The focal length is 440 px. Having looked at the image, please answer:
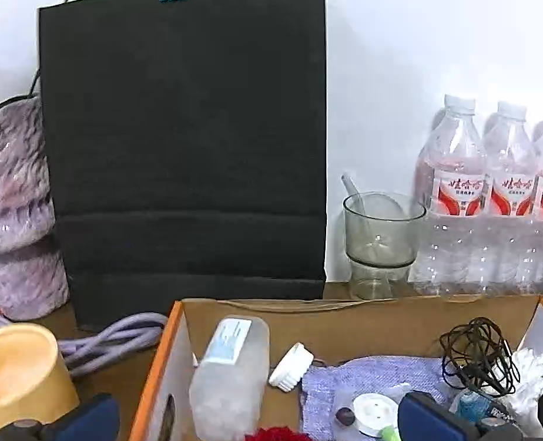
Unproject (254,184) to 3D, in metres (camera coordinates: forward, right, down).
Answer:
(0.368, -0.014, -0.030)

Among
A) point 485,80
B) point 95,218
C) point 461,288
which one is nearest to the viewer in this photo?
point 95,218

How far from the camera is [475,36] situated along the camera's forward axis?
40.7 cm

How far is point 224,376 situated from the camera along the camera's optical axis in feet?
0.904

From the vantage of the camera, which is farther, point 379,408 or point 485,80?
point 485,80

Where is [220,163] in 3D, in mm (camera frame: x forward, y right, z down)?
(363, -42, -48)

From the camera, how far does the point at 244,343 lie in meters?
0.304

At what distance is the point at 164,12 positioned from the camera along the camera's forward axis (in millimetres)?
327

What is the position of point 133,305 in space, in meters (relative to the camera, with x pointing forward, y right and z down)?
(0.415, -0.137, 0.082)

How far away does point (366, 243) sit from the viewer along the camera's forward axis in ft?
1.405

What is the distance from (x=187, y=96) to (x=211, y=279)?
168mm

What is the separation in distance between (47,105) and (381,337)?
35.9cm

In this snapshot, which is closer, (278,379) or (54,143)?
(278,379)

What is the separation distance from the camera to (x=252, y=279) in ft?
1.311

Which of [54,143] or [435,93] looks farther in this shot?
[435,93]

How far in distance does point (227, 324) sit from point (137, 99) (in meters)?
0.200

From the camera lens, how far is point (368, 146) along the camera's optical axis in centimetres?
46.6

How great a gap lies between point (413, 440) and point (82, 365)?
13.44 inches

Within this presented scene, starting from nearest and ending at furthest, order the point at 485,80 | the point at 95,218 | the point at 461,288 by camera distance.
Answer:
the point at 95,218
the point at 485,80
the point at 461,288

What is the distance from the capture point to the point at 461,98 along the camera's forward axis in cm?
40.0

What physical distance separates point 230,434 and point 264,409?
0.048m

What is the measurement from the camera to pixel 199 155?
363 mm

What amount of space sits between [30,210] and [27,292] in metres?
0.098
